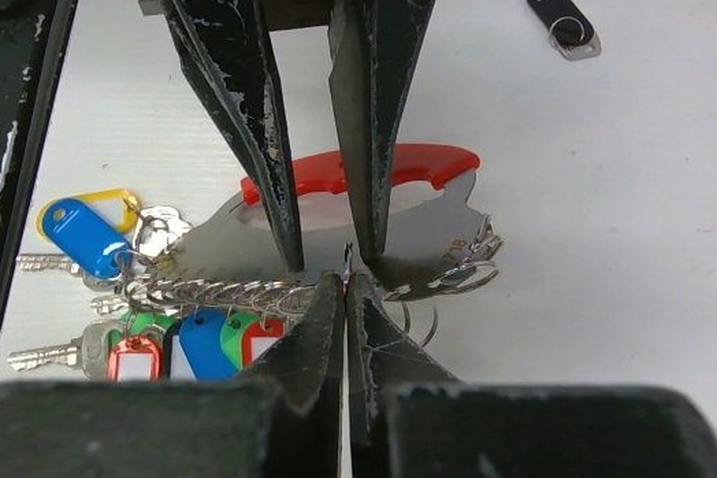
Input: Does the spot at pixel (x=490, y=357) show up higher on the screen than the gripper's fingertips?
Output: No.
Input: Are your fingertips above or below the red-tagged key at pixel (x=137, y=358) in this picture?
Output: Above.
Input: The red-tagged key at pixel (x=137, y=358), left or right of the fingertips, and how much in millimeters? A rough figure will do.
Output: Left by 90 millimetres.
